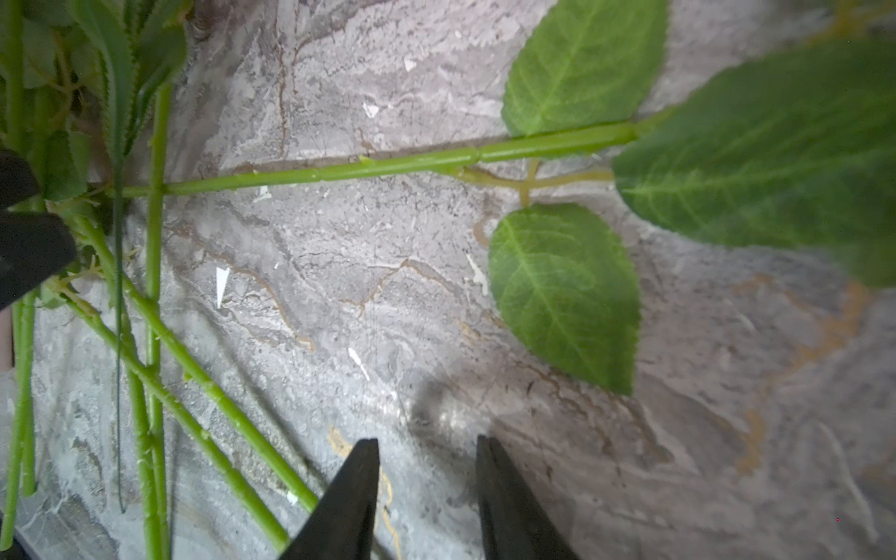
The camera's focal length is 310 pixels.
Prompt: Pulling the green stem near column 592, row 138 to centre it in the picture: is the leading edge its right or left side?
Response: left

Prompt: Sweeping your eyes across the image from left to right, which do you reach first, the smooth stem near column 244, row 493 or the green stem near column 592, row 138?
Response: the smooth stem

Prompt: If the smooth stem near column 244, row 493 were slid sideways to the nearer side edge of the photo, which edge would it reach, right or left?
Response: left

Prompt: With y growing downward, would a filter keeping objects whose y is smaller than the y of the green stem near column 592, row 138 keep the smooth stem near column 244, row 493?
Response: no

